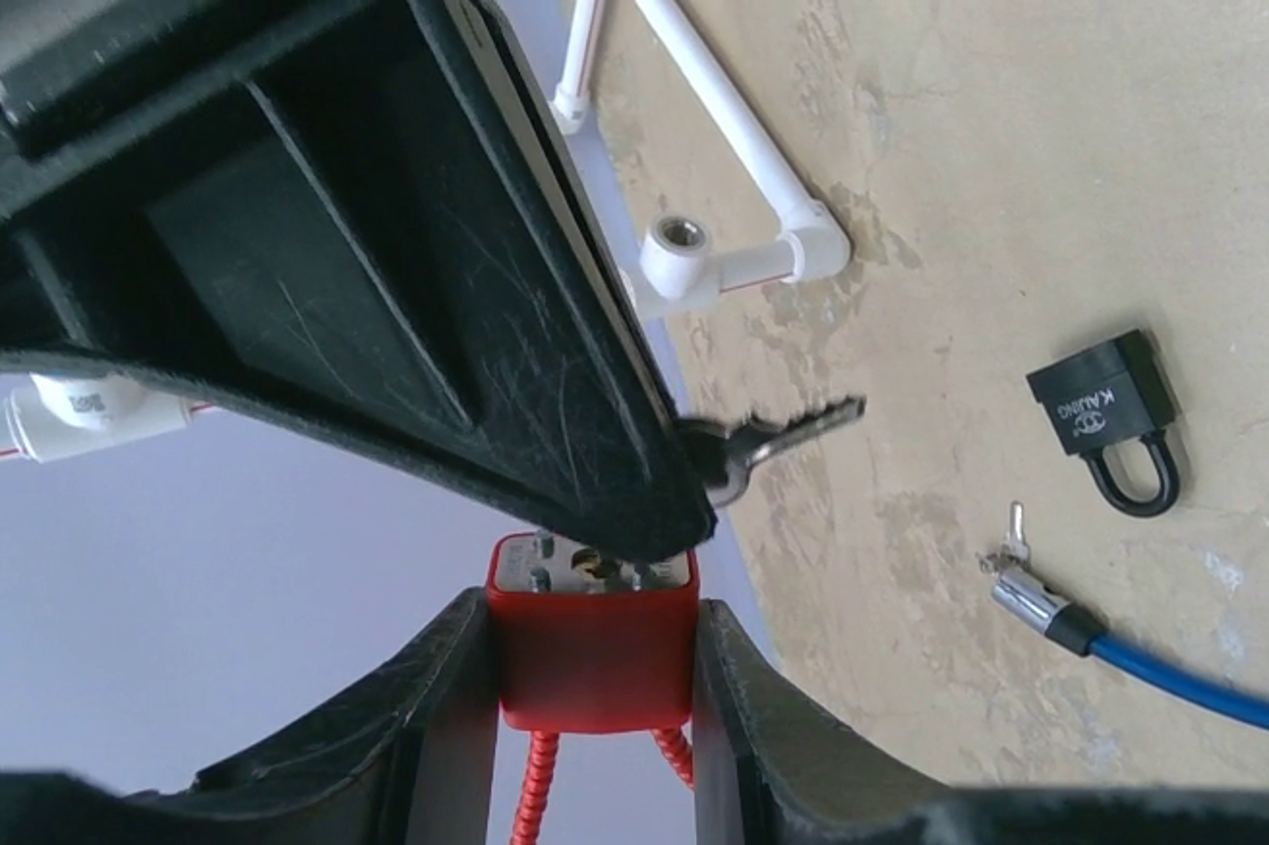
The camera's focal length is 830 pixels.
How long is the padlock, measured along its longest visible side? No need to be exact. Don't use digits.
eighty-eight millimetres
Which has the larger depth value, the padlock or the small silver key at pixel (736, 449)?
the padlock
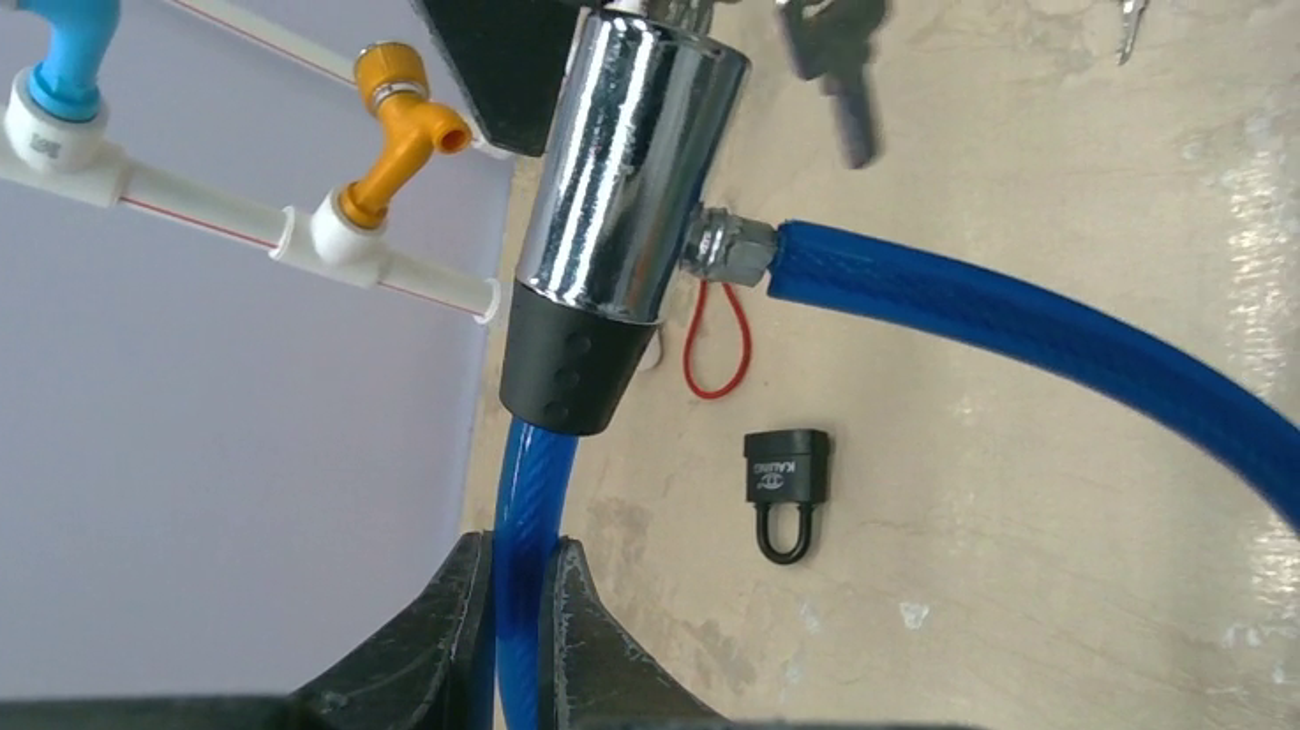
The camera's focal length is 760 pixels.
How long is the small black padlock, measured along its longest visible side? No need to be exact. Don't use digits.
eighty-seven millimetres
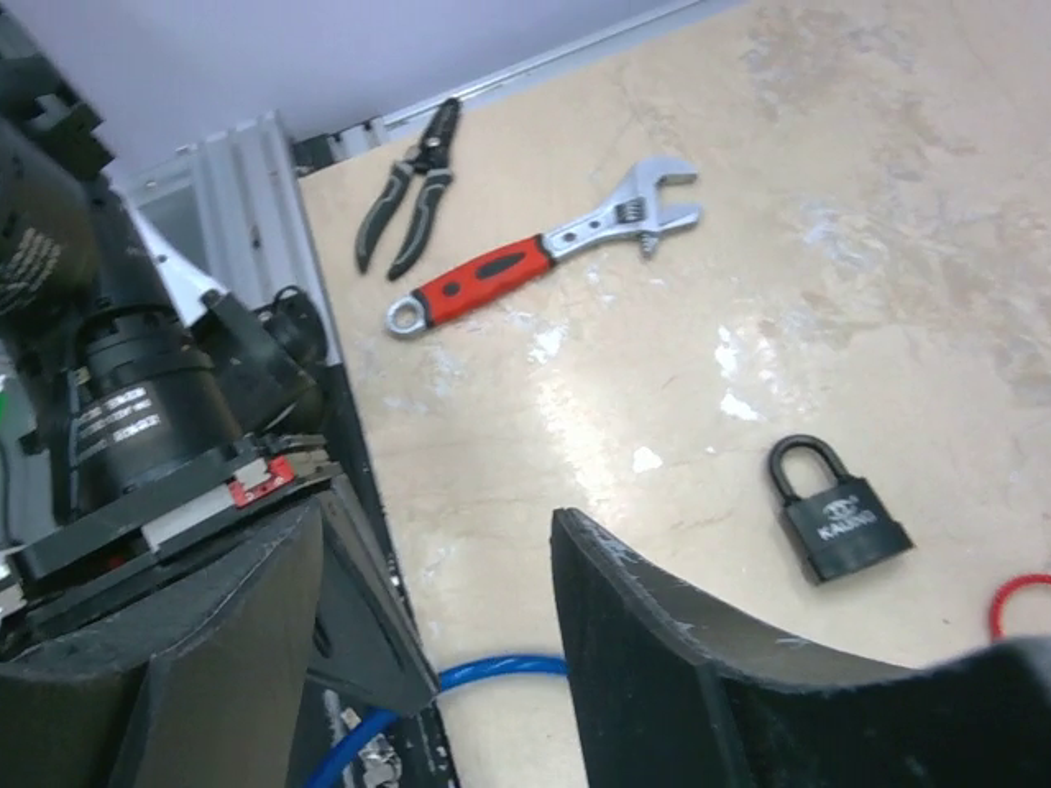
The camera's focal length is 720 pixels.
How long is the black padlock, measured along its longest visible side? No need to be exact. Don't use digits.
eighty-six millimetres
